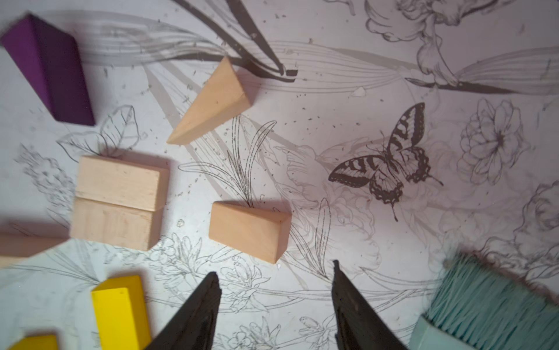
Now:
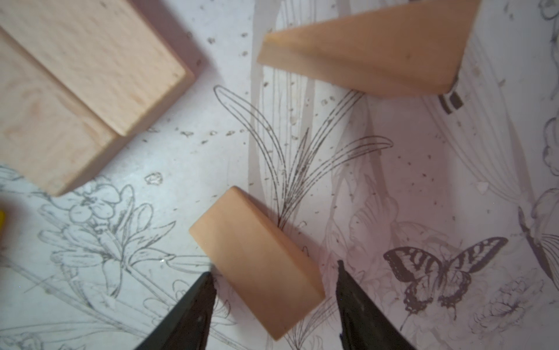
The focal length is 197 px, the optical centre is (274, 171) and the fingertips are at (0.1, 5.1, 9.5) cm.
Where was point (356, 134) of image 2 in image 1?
[252, 133]
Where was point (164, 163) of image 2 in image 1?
[180, 213]
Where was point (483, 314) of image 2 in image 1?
[469, 164]
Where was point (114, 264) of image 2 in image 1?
[189, 276]
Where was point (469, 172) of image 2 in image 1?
[340, 93]
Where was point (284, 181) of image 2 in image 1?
[235, 182]
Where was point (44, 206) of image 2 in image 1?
[150, 263]
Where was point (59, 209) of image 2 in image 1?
[155, 261]
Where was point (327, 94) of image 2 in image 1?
[224, 129]
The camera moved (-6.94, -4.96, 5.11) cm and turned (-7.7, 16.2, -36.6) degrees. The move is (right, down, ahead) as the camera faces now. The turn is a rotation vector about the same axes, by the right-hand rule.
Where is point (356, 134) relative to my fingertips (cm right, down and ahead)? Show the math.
In image 1: (252, 133)
Lens distortion: small
With the camera's turn undone = (252, 133) rotated by (7.7, -16.2, 36.6) degrees = (234, 79)
Parallax in x = 234 - 356 = -122 px
Pixels from centre = 234 - 274 = -40 px
Depth = (focal length × move right - pixels from centre × move ahead) / parallax = (197 × (-6.94) - (-40) × 5.11) / (-122) = (-1367.18 - (-204.4)) / (-122) = -1162.78 / (-122) = 9.5 cm
Right of the camera = (x - centre x) × depth / focal length = (356 - 274) × 9.5 / 197 = 4.0 cm
Down from the camera = (y - centre y) × depth / focal length = (134 - 171) × 9.5 / 197 = -1.8 cm
From the fingertips = (right, down, depth) - fingertips = (4.0, -1.8, 9.5) - (0.1, 5.1, 9.5) = (3.9, -6.9, 0.0) cm
Would closing now pinch that exact spot? no
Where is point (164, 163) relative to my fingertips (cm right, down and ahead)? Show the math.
In image 1: (180, 213)
Lens distortion: small
With the camera's turn undone = (180, 213) rotated by (7.7, -16.2, 36.6) degrees = (102, 96)
Parallax in y = 96 - 163 = -67 px
Pixels from centre = 96 - 171 = -75 px
Depth = (focal length × move down - pixels from centre × move ahead) / parallax = (197 × (-4.96) - (-75) × 5.11) / (-67) = (-977.12 - (-383.25)) / (-67) = -593.87 / (-67) = 8.9 cm
Right of the camera = (x - centre x) × depth / focal length = (164 - 274) × 8.9 / 197 = -5.0 cm
Down from the camera = (y - centre y) × depth / focal length = (163 - 171) × 8.9 / 197 = -0.4 cm
From the fingertips = (right, down, depth) - fingertips = (-5.0, -0.4, 8.9) - (0.1, 5.1, 9.5) = (-5.1, -5.5, -0.6) cm
Would closing now pinch that exact spot? no
